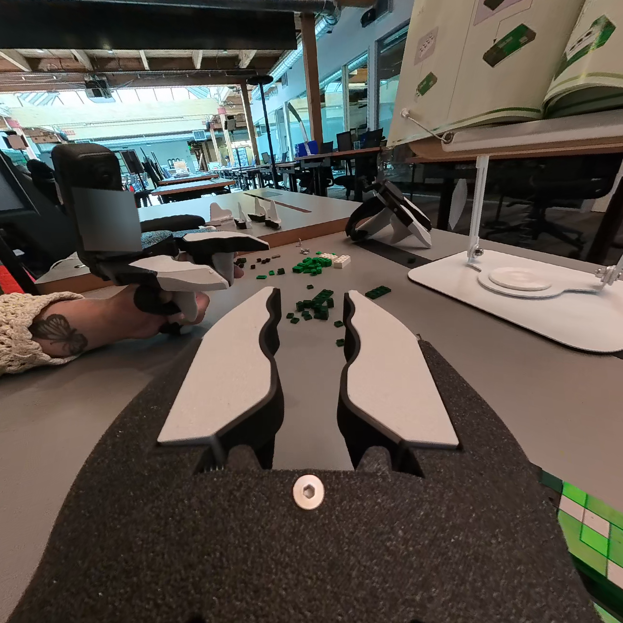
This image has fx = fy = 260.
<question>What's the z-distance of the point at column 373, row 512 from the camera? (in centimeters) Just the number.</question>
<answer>4.7</answer>
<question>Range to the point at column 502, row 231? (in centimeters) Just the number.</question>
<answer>220.7</answer>
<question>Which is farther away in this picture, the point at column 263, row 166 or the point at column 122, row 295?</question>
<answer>point at column 263, row 166</answer>
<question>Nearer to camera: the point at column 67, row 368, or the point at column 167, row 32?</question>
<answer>point at column 67, row 368</answer>
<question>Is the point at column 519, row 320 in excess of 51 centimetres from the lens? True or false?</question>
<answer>false</answer>
